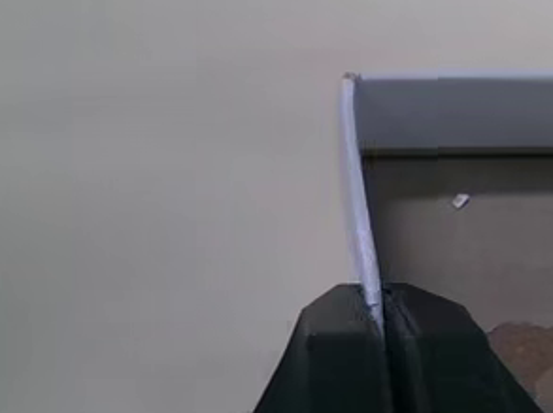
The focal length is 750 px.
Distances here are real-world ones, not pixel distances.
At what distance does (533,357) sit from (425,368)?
4.4 centimetres

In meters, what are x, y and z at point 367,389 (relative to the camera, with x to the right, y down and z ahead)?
(0.008, 0.017, 0.067)

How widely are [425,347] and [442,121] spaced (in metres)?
0.06

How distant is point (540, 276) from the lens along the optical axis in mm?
114

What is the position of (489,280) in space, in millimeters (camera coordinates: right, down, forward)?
(33, 11, 114)

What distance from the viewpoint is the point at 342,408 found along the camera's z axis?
65mm

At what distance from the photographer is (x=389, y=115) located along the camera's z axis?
0.405 ft

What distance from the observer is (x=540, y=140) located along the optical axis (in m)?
0.13

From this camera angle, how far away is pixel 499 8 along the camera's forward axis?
0.18m

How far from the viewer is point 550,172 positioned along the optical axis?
126 mm

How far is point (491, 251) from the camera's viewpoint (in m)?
0.12

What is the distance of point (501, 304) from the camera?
0.11m

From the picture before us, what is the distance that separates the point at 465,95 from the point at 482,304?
0.113ft

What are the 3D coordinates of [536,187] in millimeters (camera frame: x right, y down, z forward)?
(44, -3, 124)

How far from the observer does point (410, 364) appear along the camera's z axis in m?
0.07
